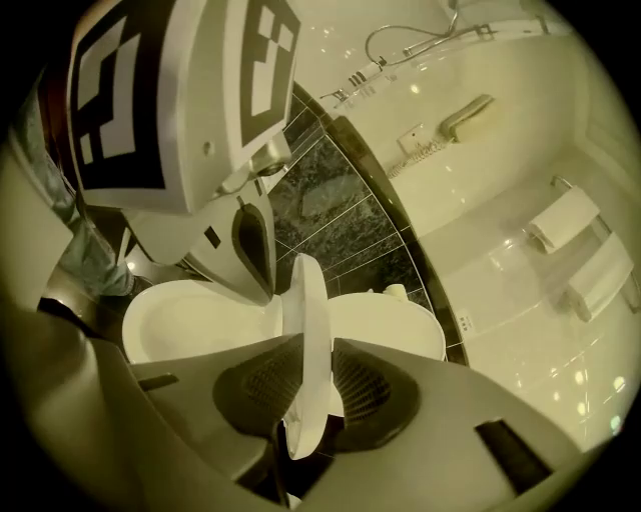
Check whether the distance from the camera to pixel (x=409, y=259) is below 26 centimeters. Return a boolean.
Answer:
false
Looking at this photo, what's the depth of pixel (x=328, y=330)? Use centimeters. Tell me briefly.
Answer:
Pixel (x=328, y=330) has a depth from the camera of 10.3 centimeters.
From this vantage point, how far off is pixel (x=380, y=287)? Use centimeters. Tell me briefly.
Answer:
The depth of pixel (x=380, y=287) is 66.3 centimeters.
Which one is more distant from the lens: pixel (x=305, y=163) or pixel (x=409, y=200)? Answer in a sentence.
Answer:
Of pixel (x=305, y=163) and pixel (x=409, y=200), the more distant from the viewpoint is pixel (x=409, y=200).
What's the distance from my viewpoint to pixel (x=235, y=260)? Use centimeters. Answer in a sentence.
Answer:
The estimated depth of pixel (x=235, y=260) from the camera is 8.7 centimeters.
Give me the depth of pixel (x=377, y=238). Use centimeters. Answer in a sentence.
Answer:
The distance from the camera to pixel (x=377, y=238) comes out to 62.4 centimeters.
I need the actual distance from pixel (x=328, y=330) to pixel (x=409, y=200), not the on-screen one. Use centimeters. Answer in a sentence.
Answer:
The actual distance between pixel (x=328, y=330) and pixel (x=409, y=200) is close to 54.8 centimeters.
